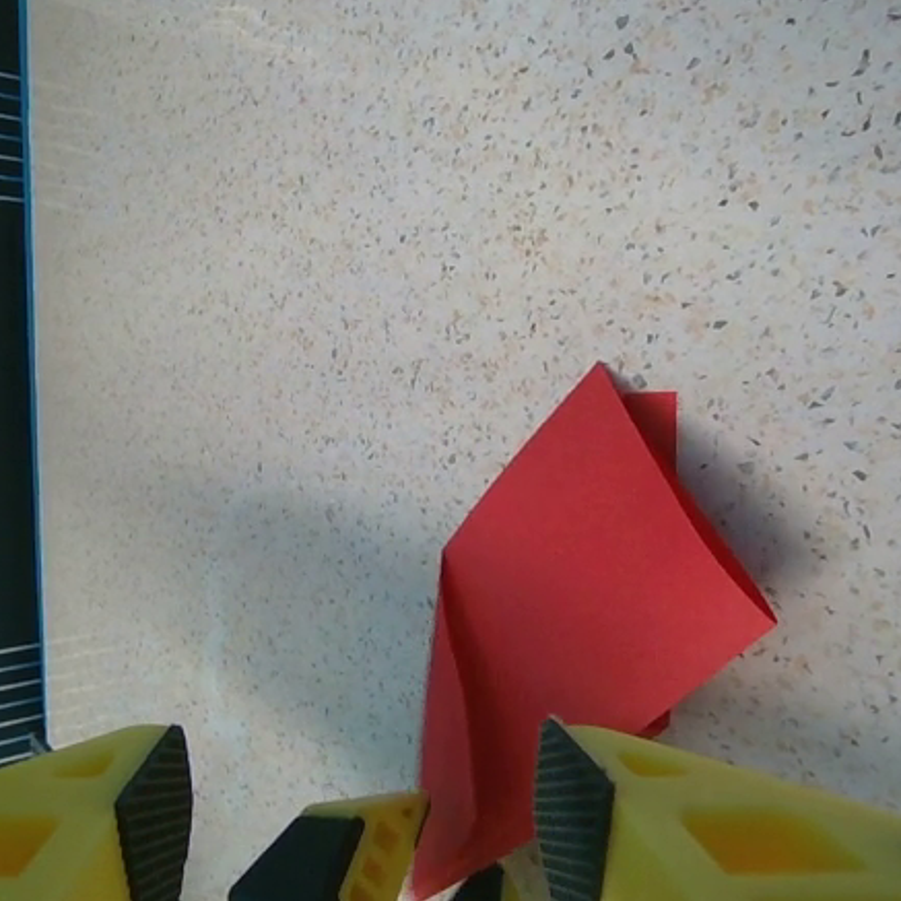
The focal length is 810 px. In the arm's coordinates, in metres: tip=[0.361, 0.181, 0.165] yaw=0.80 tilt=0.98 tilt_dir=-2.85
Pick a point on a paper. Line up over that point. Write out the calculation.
Paper: at (592, 598)
Spot straight below the gripper: (891, 591)
Offset right in the image ≈ -0.071 m
Offset up in the image ≈ -0.010 m
Image right, in the arm's axes = (cos(yaw), sin(yaw)) = (cos(0.80), sin(0.80)) = (0.697, 0.717)
Image up, in the arm's axes = (-sin(yaw), cos(yaw)) = (-0.717, 0.697)
Move = offset right · image right + offset up · image up = -0.071 · (0.697, 0.717) + (-0.010) · (-0.717, 0.697) = (-0.042, -0.058) m
New position = tip + move = (0.361, 0.181) + (-0.042, -0.058) = (0.319, 0.123) m
Distance to move = √((-0.042)² + (-0.058)²) = 0.072 m
Lined up to begin with (within 0.02 m)? 0.072 ≥ 0.02, so no
